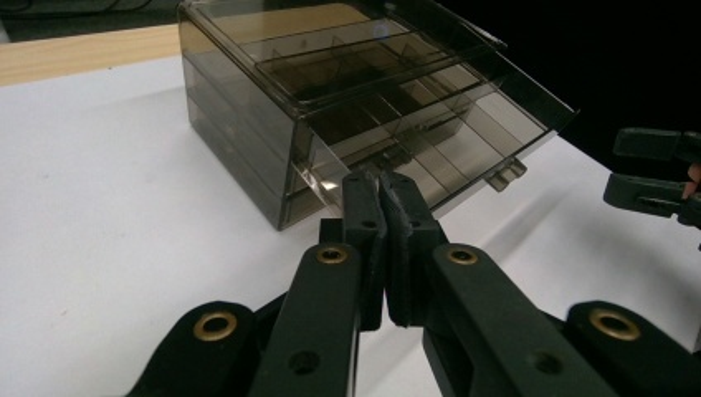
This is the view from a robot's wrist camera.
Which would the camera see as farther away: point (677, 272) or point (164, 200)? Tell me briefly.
Point (677, 272) is deeper.
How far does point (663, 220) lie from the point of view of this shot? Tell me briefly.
Maybe 0.388 meters.
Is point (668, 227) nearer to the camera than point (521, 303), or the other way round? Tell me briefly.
Point (521, 303), it seems.
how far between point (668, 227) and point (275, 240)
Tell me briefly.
Roughly 0.417 meters.
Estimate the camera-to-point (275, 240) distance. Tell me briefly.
It's 0.255 meters away.
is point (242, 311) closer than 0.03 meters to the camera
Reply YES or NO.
NO
